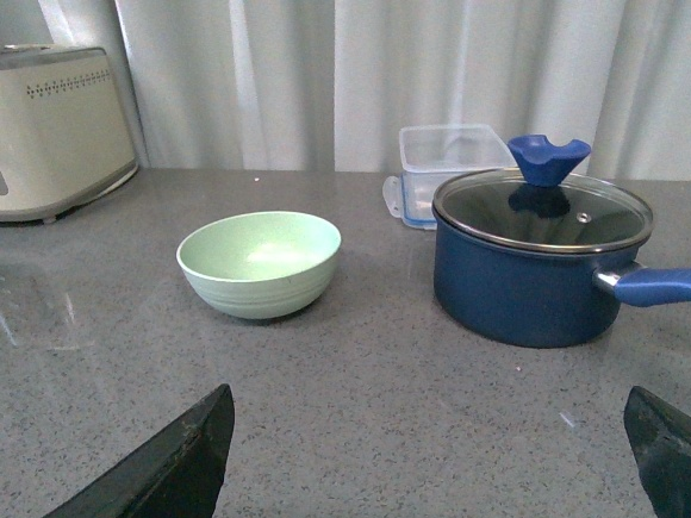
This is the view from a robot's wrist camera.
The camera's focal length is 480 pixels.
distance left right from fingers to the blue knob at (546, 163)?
Right by 10.9 centimeters.
